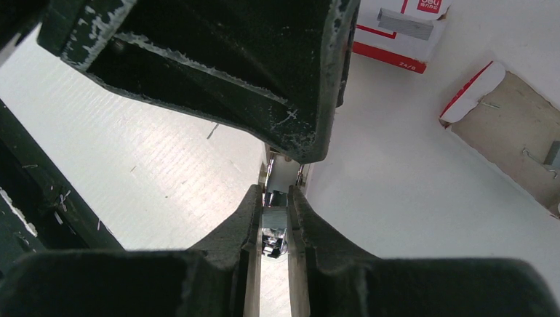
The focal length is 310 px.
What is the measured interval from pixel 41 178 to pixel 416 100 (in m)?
0.25

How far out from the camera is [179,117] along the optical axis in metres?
0.18

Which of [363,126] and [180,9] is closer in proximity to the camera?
[180,9]

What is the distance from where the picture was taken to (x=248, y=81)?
76mm

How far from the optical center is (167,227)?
19.1cm

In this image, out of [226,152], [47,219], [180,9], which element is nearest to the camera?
[180,9]

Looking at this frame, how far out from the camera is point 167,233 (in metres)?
0.19

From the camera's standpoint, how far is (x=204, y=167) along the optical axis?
18.5 centimetres

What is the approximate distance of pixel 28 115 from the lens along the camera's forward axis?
0.661 feet

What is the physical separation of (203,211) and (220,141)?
0.143 ft

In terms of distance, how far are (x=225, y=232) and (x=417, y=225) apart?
120mm

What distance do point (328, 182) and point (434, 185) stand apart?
5.6 cm

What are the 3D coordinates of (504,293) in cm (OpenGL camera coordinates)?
(2.3, -1.4, -3.2)

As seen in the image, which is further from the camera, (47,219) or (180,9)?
(47,219)

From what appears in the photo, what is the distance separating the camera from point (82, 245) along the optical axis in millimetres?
216

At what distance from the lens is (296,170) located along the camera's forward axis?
15.1 cm

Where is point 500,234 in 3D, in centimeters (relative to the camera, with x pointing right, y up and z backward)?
(11.5, -4.0, -16.2)

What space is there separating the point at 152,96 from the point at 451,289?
77 millimetres

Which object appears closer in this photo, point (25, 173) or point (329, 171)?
point (329, 171)

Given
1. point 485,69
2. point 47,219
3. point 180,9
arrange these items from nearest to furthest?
point 180,9 → point 485,69 → point 47,219

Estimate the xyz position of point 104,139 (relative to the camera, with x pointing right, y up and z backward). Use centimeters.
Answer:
(-11.0, 1.2, -19.4)

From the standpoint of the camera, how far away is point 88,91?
19.4 centimetres

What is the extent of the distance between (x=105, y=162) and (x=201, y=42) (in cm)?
15.9
